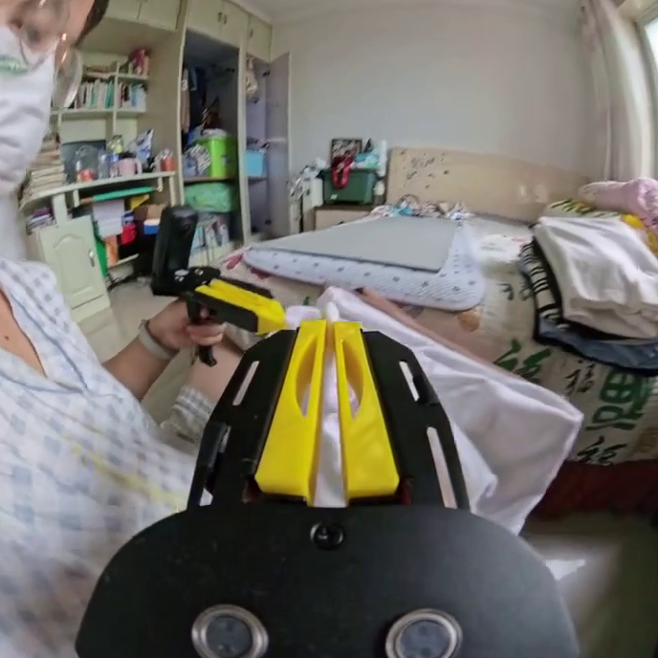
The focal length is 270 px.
How far is the spot at pixel (x=466, y=159) from me, looking through this camera? (Unit: cm)
Answer:
269 cm
What's the depth to the spot at pixel (x=281, y=131)? (Unit: cm)
Answer:
332 cm
Depth estimate for the spot at pixel (x=454, y=252), please. (Unit: cm)
Answer:
82 cm
